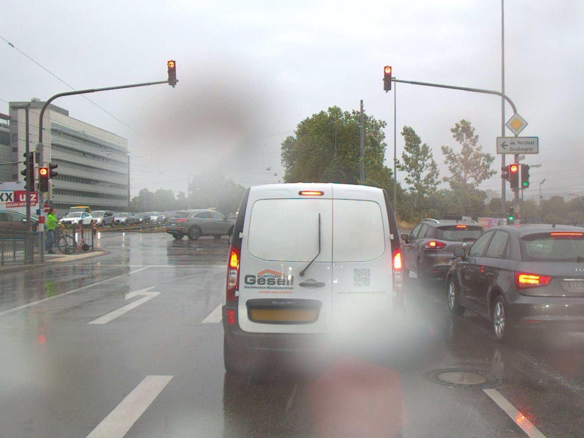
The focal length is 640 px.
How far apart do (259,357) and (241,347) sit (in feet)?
0.60

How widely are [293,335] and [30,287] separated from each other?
16237 mm

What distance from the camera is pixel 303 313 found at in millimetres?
5711

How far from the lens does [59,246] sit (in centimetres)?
2368

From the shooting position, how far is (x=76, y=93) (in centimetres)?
2323

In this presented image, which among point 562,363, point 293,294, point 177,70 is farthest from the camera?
point 177,70

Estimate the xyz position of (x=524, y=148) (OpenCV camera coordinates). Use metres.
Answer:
(8.42, -2.42, 22.65)

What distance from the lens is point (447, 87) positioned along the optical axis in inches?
901

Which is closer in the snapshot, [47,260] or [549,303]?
[549,303]

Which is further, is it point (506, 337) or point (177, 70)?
point (177, 70)

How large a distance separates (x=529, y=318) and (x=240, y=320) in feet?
11.3

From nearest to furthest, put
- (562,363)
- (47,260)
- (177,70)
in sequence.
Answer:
(562,363), (47,260), (177,70)

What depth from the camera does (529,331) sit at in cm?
730

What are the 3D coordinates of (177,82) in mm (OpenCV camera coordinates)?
(-4081, -4649, 23162)

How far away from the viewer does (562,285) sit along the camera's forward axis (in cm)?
717

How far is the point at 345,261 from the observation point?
18.9 feet

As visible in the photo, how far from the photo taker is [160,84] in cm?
2317

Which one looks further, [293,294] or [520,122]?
[520,122]

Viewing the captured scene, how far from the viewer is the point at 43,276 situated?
23.3 m

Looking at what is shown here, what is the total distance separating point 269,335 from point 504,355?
125 inches

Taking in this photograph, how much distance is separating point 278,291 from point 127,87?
19061mm

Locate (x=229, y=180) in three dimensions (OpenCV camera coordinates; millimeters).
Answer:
(-567, -334, 5900)

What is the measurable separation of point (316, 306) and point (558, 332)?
126 inches
